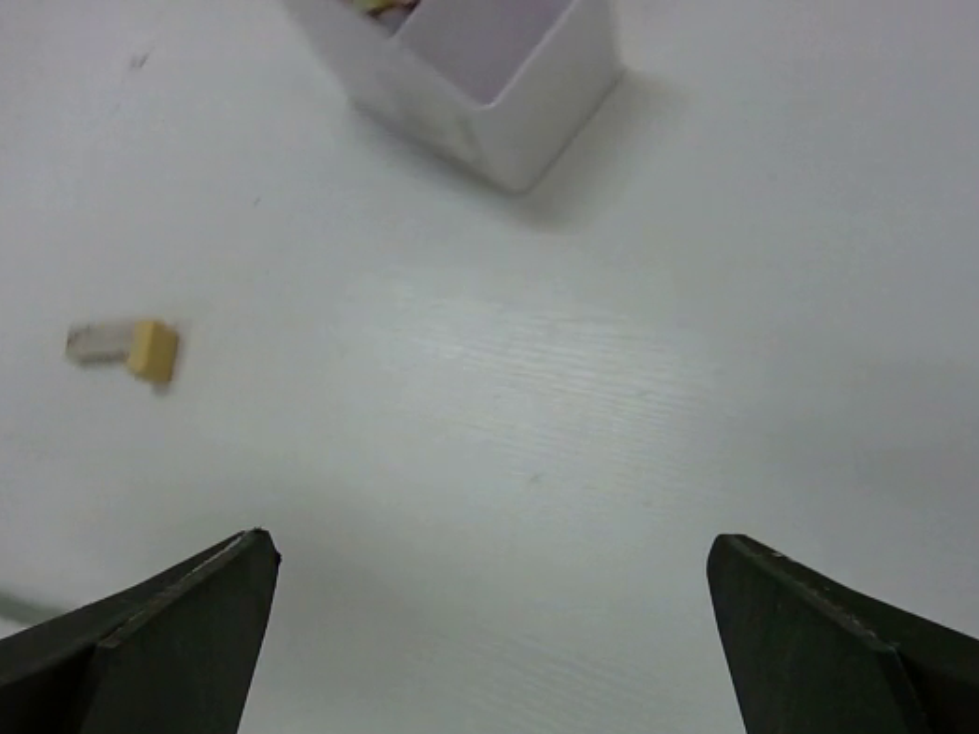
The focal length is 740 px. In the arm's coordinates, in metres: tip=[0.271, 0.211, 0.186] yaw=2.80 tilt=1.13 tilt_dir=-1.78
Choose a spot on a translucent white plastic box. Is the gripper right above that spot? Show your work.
Translucent white plastic box: pixel (496, 83)
Spot straight below the gripper: (605, 599)
Offset right in the picture ≈ -0.033 m
Offset up in the picture ≈ 0.227 m
Picture right, in the arm's axes = (cos(yaw), sin(yaw)) = (cos(2.80), sin(2.80)) = (-0.942, 0.335)
Picture up, in the arm's axes = (-sin(yaw), cos(yaw)) = (-0.335, -0.942)
Move = offset right × picture right + offset up × picture up = -0.033 × (-0.942, 0.335) + 0.227 × (-0.335, -0.942) = (-0.045, -0.225) m
Goal = tip + move = (0.271, 0.211) + (-0.045, -0.225) = (0.226, -0.014) m
Length of the move = √((-0.045)² + (-0.225)²) = 0.229 m
Lined up (within 0.02 m)? 0.229 ≥ 0.02, so no
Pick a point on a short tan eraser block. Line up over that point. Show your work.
Short tan eraser block: pixel (154, 340)
Spot straight below the gripper: (605, 599)
Offset right in the picture ≈ -0.242 m
Offset up in the picture ≈ 0.142 m
Picture right, in the arm's axes = (cos(yaw), sin(yaw)) = (cos(2.80), sin(2.80)) = (-0.942, 0.335)
Picture up, in the arm's axes = (-sin(yaw), cos(yaw)) = (-0.335, -0.942)
Move = offset right × picture right + offset up × picture up = -0.242 × (-0.942, 0.335) + 0.142 × (-0.335, -0.942) = (0.180, -0.215) m
Goal = tip + move = (0.271, 0.211) + (0.180, -0.215) = (0.451, -0.004) m
Length of the move = √(0.180² + (-0.215)²) = 0.280 m
Lined up to begin with (within 0.02 m)? 0.280 ≥ 0.02, so no
